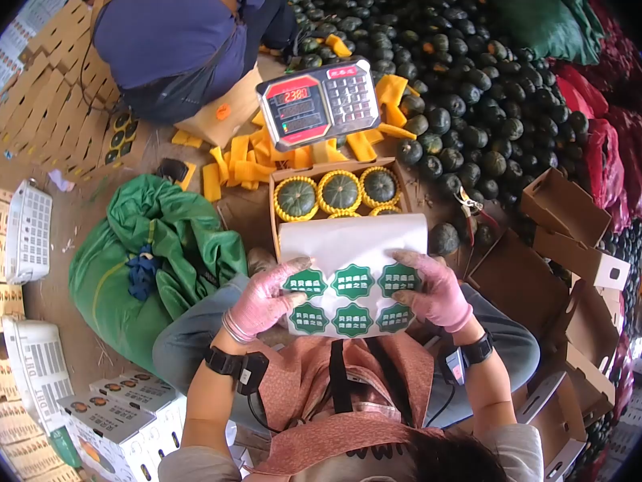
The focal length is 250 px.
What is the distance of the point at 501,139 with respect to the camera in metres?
0.674

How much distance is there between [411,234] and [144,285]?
66.9cm

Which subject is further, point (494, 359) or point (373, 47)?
point (373, 47)

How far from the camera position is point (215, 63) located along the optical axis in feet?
1.505

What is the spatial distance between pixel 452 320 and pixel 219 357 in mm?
325

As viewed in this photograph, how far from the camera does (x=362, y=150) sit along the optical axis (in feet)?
2.565

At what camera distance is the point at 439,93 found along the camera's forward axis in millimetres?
769

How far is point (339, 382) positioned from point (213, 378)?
0.221 metres

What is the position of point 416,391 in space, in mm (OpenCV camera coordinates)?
(190, 291, 389)

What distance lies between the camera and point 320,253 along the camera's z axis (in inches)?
13.24

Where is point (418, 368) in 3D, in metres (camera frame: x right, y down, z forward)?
(0.208, 0.267, 0.443)

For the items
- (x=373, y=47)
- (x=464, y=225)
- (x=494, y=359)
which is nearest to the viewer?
(x=494, y=359)

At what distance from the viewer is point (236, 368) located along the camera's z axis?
308 mm

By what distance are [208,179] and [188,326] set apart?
0.550 meters

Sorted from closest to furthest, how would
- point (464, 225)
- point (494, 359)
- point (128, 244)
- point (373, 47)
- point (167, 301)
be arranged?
point (494, 359)
point (167, 301)
point (128, 244)
point (464, 225)
point (373, 47)

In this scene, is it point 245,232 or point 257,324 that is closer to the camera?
point 257,324

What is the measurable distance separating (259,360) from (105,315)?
0.527 m

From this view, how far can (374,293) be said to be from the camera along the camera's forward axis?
0.340m

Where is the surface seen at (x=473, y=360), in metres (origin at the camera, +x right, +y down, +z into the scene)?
(0.221, 0.170, 0.273)

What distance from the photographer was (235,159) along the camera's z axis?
0.748 m

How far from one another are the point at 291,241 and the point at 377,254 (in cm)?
12.1

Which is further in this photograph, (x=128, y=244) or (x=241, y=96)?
(x=241, y=96)

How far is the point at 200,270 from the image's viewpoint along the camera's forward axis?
64.5 cm
